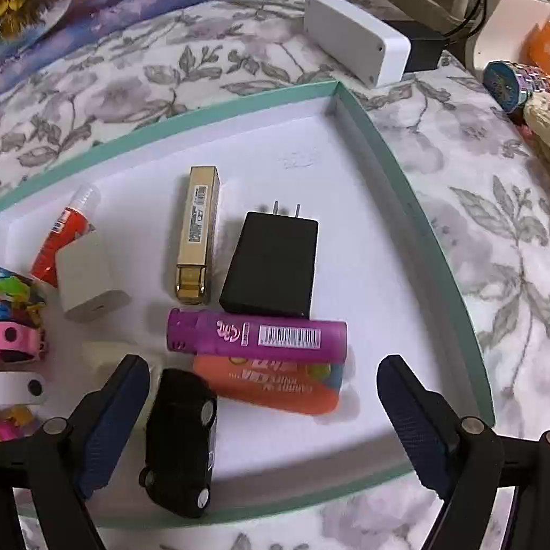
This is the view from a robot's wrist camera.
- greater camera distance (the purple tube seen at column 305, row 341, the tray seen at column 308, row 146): tray
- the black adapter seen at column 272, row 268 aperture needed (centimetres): 3.8
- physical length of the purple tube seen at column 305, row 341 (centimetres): 7.8
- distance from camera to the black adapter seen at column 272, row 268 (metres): 0.151
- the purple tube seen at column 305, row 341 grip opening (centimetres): 1.8
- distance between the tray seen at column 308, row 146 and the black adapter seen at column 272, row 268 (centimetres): 10.4
